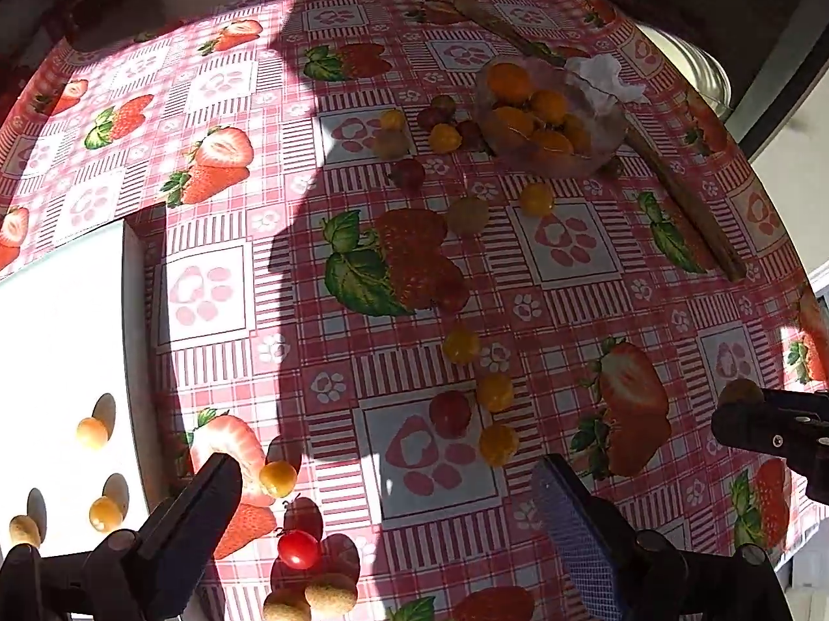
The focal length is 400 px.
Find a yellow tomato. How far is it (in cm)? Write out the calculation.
Location: (496, 443)
Opposite edges: (483, 458), (513, 429)
Apparent size = sqrt((513 - 483)^2 + (458 - 429)^2) = 42 px
True size ≈ 2.2 cm
Depth = focal length * true size / apparent size = 400 * 2.2 / 42 = 21.0 cm
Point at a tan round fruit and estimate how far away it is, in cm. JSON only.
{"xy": [330, 594], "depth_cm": 17.0}
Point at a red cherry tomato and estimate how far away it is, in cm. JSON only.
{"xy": [297, 546], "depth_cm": 18.3}
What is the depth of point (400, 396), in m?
0.22
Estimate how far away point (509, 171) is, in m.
0.28
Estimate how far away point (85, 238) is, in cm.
21.8
